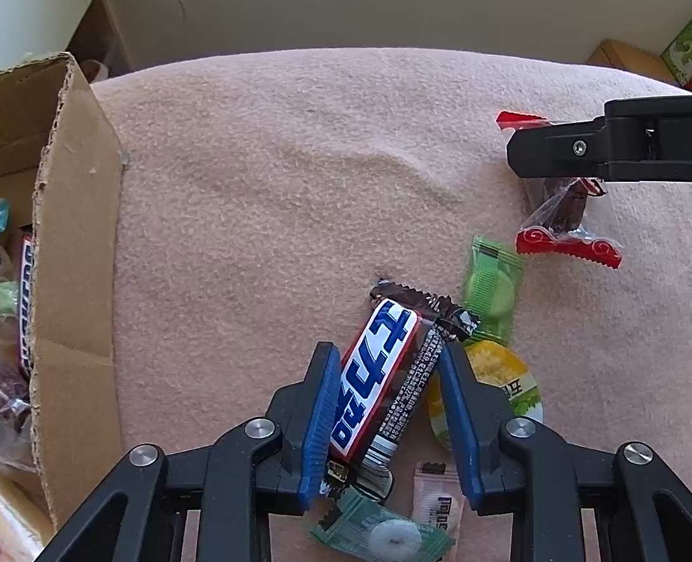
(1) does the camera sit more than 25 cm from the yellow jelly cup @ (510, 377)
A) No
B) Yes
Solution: A
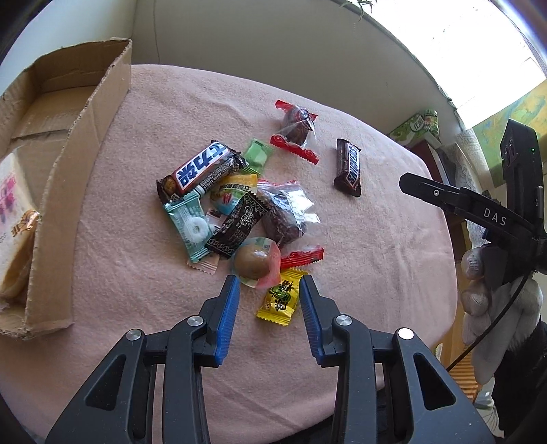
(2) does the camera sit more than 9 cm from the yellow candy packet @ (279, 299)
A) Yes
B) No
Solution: A
